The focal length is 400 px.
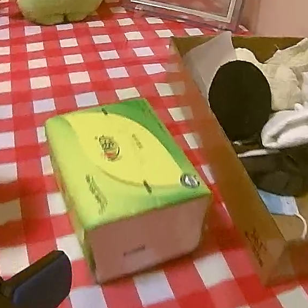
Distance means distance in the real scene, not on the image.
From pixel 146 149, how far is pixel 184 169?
35 millimetres

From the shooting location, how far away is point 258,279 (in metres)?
0.326

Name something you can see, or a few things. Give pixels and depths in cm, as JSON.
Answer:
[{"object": "green tissue box", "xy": [123, 171], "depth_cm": 29.6}]

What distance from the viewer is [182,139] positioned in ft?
1.517

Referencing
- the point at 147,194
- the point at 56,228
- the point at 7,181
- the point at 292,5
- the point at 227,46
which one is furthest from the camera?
the point at 292,5

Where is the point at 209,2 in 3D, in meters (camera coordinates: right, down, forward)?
(0.093, -0.268, 0.670)

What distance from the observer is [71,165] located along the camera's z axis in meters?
0.303

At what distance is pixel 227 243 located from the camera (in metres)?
0.354

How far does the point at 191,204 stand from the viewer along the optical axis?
0.291 metres

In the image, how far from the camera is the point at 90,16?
2.287 ft

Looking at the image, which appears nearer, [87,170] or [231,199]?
[87,170]

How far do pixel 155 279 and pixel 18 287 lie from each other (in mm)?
235

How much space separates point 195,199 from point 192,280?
8.0 cm

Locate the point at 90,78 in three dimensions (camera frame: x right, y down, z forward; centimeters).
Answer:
(-8.9, -10.5, 54.9)

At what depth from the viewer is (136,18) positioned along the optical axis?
0.705m

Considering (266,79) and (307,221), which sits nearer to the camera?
(307,221)

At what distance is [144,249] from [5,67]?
15.15 inches

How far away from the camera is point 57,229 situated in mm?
355
